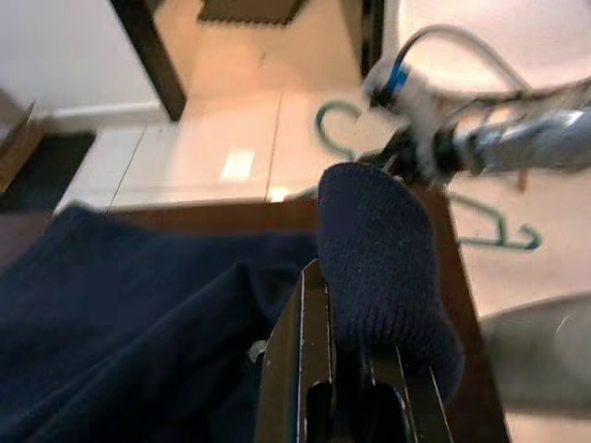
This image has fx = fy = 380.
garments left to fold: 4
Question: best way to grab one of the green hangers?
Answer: Pinch its thin bar gently

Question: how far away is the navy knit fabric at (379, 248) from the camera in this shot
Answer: 7.8 centimeters.

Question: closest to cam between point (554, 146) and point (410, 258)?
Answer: Point (410, 258).

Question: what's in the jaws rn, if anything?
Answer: A piece of dark navy knit fabric

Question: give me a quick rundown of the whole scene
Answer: Dark gripper jaws are holding navy knit fabric above a dark brown surface, with more navy cloth lying to the left. Green hangers and a blurry silver and white robot-arm-like mechanism with a cable are on the right. Behind that is a pale tiled floor with light reflecting off it.

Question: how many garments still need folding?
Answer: 4 garments

